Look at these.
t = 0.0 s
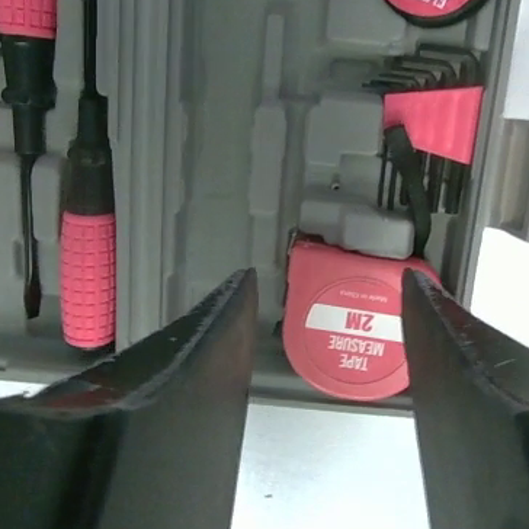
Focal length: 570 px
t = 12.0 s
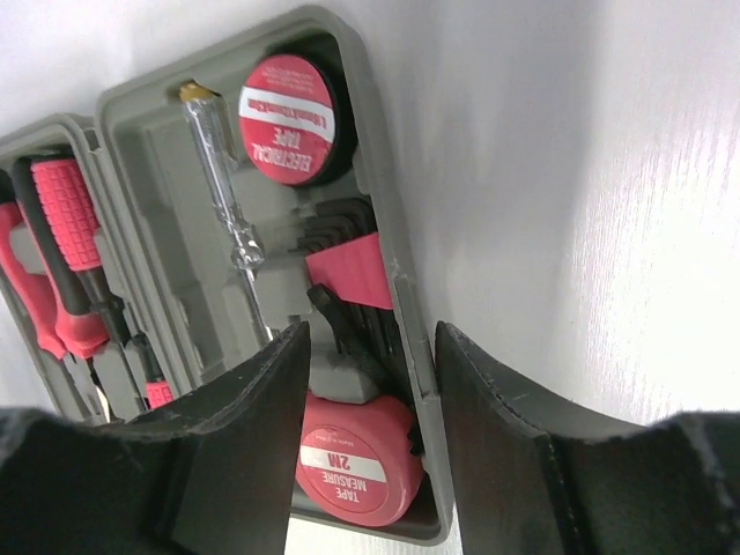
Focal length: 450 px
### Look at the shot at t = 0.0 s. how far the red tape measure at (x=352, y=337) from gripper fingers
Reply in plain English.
Looks like 2.9 inches.

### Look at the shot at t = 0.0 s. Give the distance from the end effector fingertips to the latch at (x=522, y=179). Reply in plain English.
I estimate 3.5 inches.

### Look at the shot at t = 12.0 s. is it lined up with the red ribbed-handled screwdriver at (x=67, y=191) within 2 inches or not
No.

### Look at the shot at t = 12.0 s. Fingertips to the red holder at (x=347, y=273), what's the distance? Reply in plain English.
Close to 1.1 inches.

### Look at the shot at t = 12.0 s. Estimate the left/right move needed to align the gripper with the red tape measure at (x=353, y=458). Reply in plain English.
Looks like 0.2 inches to the left.

